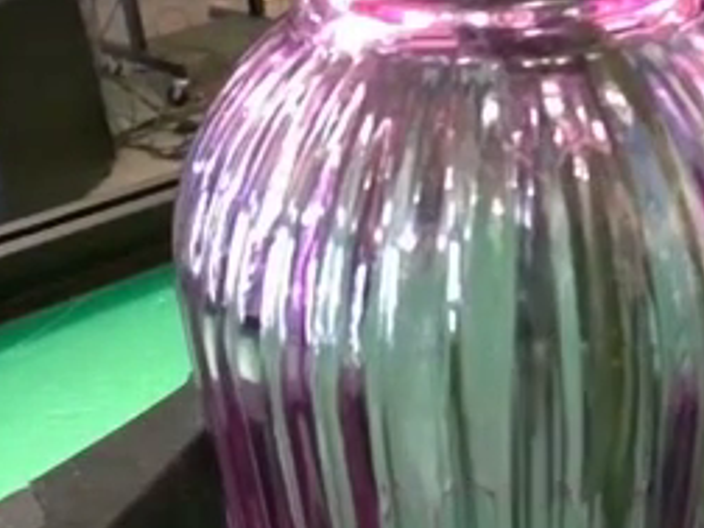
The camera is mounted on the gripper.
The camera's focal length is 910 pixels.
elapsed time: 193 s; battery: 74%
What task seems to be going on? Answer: The camera is up close to a shiny ribbed vessel, perhaps to handle it, but the task isn't clear.
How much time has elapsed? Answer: The elapsed time is 193 seconds.
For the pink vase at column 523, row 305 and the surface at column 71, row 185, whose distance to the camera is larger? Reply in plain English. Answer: The surface at column 71, row 185.
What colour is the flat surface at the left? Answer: Bright green
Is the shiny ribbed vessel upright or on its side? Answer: It is standing upright.
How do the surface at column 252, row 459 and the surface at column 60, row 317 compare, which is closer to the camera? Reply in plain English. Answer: the surface at column 252, row 459
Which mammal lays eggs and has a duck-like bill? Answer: The platypus
